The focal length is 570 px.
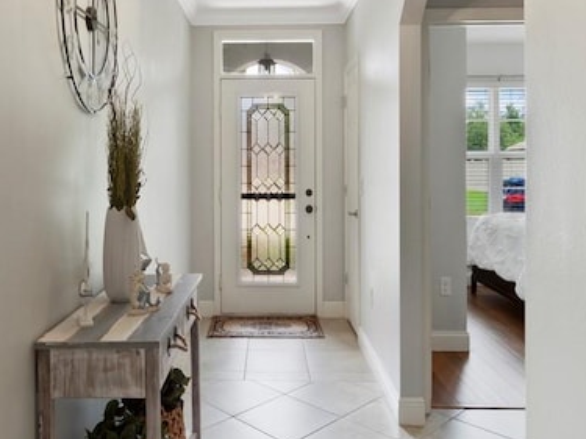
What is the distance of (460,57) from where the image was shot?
4.16 metres

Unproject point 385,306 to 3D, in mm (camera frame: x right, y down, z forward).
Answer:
(527, 497, 3441)

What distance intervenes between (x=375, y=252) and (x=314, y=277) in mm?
1418

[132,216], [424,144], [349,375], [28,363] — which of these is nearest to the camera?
[28,363]

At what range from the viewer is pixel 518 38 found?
6944 mm

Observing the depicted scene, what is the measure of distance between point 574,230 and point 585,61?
371 millimetres

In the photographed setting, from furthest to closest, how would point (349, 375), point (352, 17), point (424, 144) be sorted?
point (352, 17), point (349, 375), point (424, 144)

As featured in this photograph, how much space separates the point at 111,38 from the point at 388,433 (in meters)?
2.27

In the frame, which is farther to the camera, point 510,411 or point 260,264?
point 260,264

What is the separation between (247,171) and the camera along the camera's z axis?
495 centimetres

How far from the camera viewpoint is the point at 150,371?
1.67m

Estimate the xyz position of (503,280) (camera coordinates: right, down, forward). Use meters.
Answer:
(1.83, 0.51, 5.23)

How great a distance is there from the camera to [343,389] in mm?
3466

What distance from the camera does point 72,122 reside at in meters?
1.91

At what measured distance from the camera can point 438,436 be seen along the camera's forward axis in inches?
116

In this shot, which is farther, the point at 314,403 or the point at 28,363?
the point at 314,403

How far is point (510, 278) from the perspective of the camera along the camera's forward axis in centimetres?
501

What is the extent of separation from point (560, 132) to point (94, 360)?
1383mm

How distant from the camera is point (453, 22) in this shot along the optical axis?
10.4ft

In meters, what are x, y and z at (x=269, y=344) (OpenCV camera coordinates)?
(-0.18, 0.90, 4.26)

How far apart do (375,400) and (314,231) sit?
193 cm

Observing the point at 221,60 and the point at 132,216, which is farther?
the point at 221,60

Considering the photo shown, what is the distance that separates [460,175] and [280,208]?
1.57 meters
